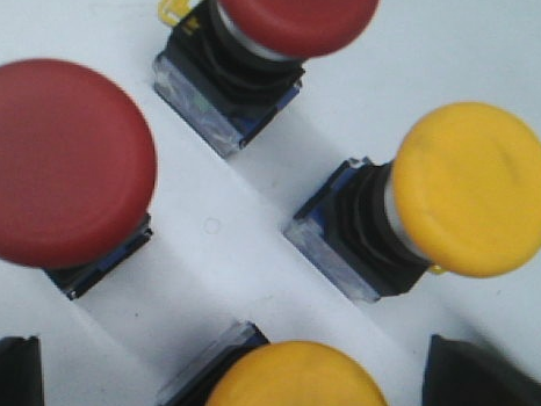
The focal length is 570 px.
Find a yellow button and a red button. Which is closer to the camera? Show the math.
Yellow button: pixel (473, 172), depth ≈ 12.1 cm
Red button: pixel (44, 164), depth ≈ 10.1 cm
Compare the depths: 10.1 < 12.1
Answer: red button
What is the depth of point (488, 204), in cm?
12.1
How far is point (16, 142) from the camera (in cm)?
10.0
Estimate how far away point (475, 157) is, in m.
0.12
